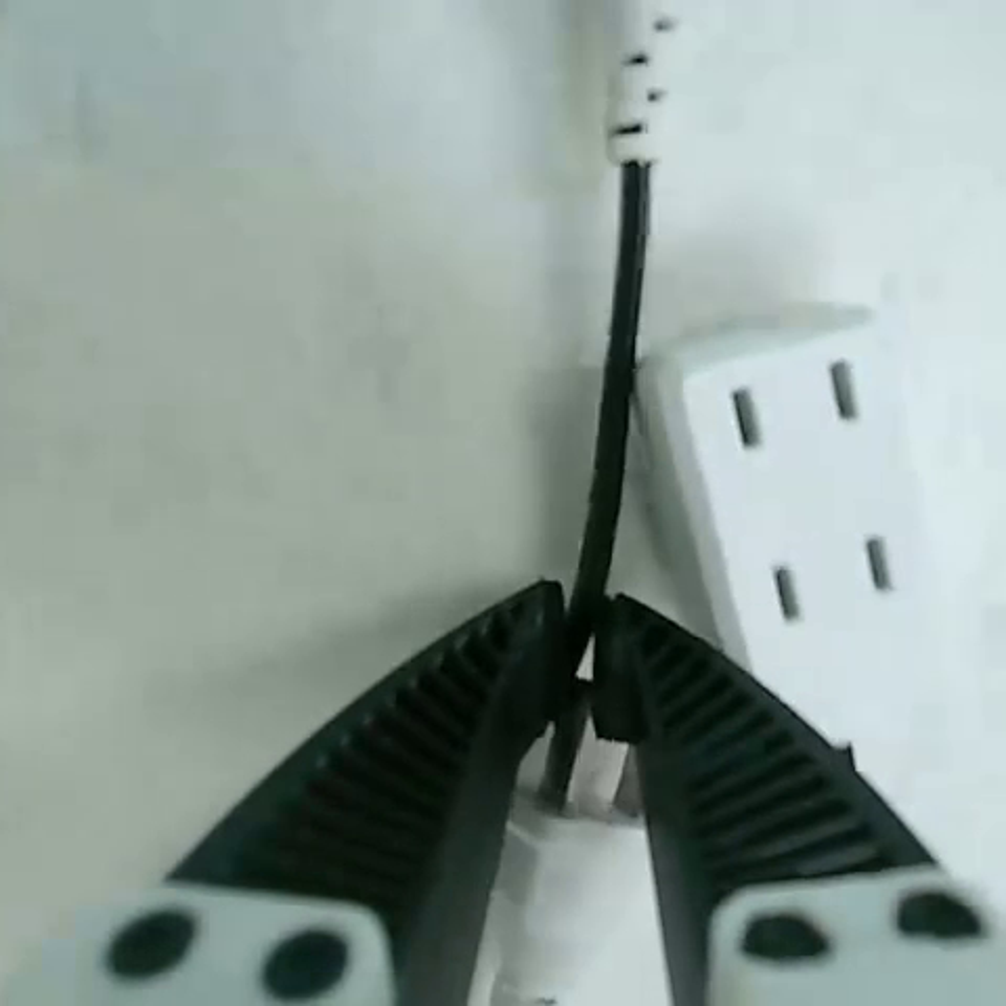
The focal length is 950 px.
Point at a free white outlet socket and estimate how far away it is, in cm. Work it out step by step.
Location: (776, 466)
Edge pixels: (673, 550), (914, 516)
Size in the image = sqrt((914 - 673)**2 + (550 - 516)**2) = 243 px
Actual size ~ 3.5 cm
Depth = focal length * actual size / size in the image = 950 * 3.5 / 243 = 13.7 cm
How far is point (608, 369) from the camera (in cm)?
12.7
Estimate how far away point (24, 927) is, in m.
0.124
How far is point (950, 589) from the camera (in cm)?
14.7
